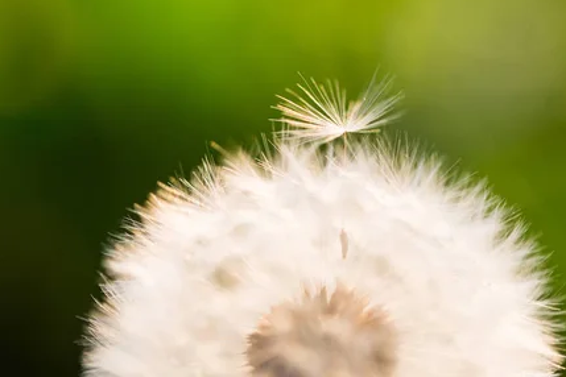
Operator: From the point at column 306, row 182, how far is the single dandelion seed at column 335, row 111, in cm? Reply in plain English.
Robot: Around 0.8 cm.
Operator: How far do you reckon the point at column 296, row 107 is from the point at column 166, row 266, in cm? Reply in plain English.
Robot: Just about 1.9 cm.
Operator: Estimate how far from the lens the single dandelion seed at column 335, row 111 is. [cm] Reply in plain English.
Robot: It's about 13.0 cm away.
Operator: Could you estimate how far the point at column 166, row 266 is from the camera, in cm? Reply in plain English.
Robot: Depth: 12.3 cm.
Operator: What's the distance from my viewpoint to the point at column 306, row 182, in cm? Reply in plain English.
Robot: Approximately 12.6 cm.
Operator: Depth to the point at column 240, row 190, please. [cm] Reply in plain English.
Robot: The depth is 12.7 cm.
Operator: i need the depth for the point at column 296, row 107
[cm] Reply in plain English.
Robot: 13.0 cm from the camera.
